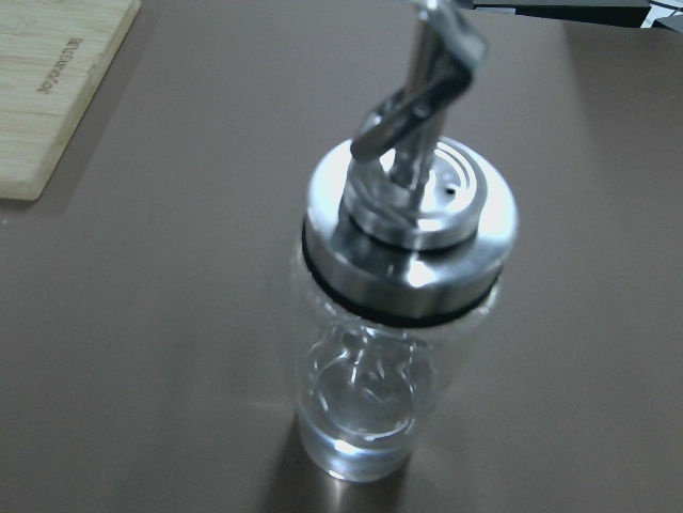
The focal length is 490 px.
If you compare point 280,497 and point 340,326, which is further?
point 280,497

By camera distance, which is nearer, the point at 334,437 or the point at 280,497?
the point at 334,437

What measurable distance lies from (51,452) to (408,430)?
6.61 inches

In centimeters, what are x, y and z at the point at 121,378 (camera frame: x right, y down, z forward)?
(-11.4, 6.4, 25.4)

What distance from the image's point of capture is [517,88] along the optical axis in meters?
0.42

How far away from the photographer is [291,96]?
1.284ft

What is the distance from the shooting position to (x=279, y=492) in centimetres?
22.9

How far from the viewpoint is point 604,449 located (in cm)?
25.1

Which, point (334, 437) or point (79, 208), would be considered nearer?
point (334, 437)

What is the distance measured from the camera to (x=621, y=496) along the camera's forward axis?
0.783ft

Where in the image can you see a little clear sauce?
(356, 425)

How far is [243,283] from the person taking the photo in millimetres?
291

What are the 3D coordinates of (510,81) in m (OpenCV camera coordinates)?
(0.144, -0.149, 0.424)

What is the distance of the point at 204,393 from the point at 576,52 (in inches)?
17.17

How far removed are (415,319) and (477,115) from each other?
1.003ft

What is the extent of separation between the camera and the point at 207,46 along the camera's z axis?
421 mm

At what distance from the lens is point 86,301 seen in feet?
0.91

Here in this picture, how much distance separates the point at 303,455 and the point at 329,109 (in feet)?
0.84
